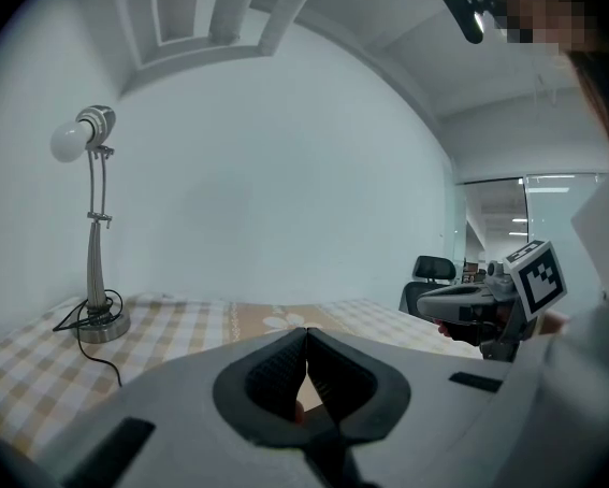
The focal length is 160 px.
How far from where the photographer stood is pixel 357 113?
2.483 feet

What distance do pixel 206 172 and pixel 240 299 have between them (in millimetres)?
439

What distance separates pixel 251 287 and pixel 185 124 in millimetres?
619

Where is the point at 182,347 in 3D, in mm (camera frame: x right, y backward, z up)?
(-250, -247, -210)

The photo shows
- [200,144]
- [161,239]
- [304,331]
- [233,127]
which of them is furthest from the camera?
[233,127]

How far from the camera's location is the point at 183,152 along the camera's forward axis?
0.41 meters

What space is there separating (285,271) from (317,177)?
1.313 feet

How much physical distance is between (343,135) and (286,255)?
25.19 inches

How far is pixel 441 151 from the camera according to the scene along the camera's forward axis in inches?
56.32

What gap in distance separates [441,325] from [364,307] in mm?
508

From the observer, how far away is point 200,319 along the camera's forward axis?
370 millimetres

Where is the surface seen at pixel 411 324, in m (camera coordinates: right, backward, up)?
(0.396, -0.495, -0.292)

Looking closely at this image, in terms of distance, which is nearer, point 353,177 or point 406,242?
point 353,177

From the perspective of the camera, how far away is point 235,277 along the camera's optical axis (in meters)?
0.51

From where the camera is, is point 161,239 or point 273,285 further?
point 273,285

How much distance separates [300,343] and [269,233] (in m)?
0.50

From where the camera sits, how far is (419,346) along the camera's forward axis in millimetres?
348

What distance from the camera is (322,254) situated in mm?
670

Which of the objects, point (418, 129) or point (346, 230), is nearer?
point (346, 230)

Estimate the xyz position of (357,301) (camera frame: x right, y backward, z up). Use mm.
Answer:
(255, -736, -277)

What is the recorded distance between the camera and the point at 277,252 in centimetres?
57.9

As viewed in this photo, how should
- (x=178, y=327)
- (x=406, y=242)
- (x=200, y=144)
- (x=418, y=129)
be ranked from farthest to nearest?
(x=418, y=129) > (x=406, y=242) > (x=200, y=144) > (x=178, y=327)

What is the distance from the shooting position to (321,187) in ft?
2.15
